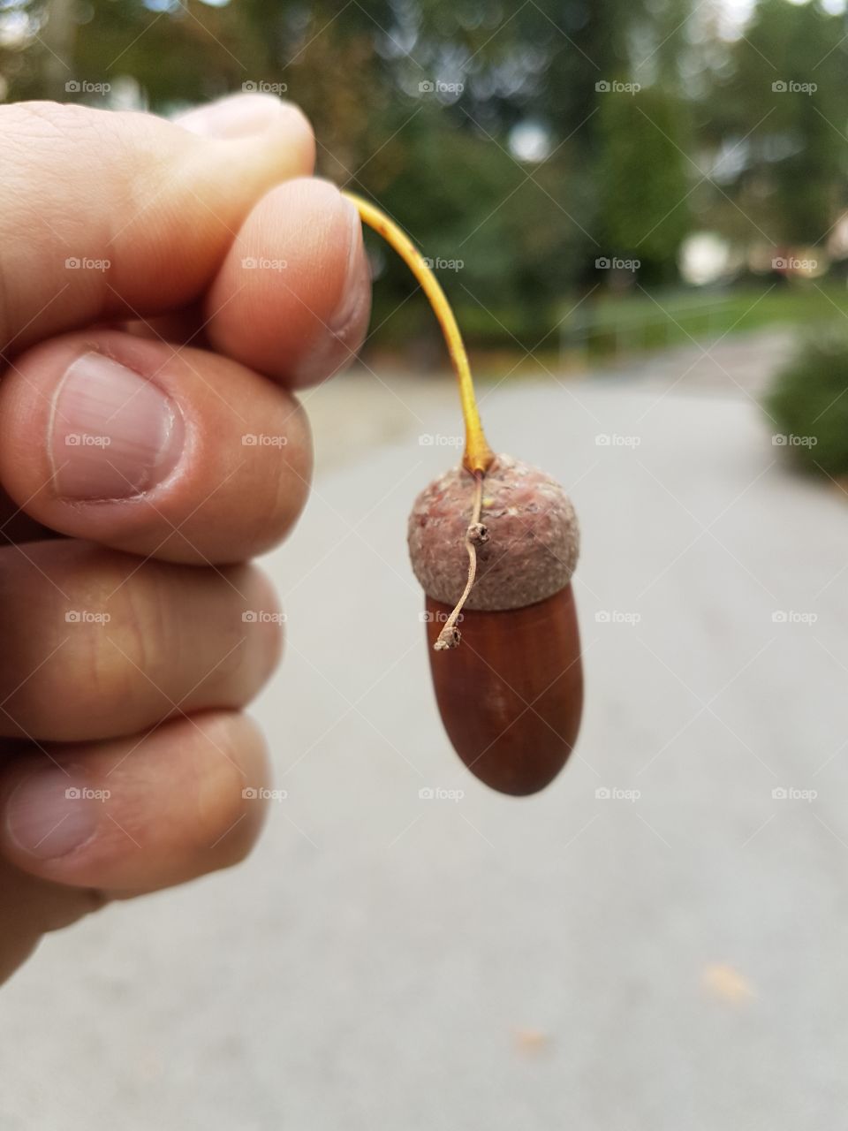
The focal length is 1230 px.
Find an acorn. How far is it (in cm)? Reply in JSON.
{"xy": [495, 587], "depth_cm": 10.6}
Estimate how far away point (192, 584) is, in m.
0.140
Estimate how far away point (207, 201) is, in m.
0.121
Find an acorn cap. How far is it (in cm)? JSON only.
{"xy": [505, 538], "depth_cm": 10.5}
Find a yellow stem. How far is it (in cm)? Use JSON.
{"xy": [447, 323], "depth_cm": 10.3}
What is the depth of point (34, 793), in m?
0.137
